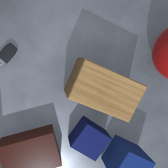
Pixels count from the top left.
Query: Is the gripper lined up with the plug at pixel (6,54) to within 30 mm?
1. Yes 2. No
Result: 2.
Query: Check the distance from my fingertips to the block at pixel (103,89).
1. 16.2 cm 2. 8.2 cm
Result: 2.
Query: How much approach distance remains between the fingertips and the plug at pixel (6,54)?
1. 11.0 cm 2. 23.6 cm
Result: 1.
